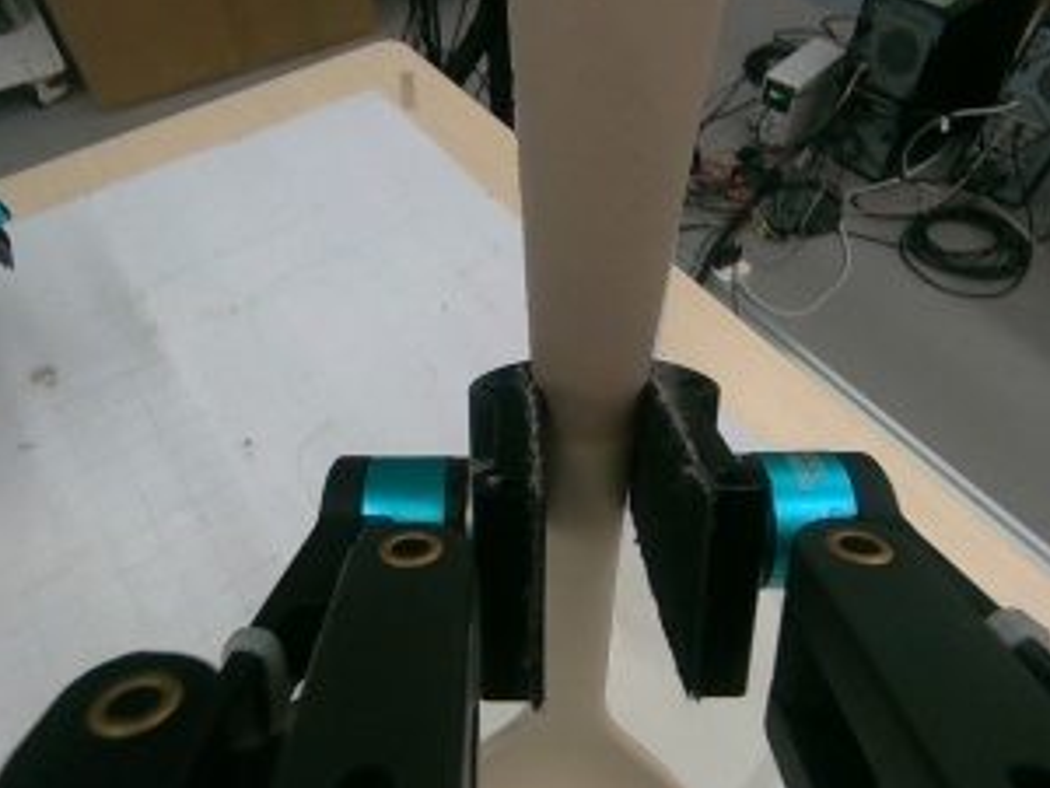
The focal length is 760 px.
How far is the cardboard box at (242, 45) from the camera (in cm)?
181.7
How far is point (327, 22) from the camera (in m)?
1.985
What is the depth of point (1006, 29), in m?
1.368
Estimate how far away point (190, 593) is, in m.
0.397
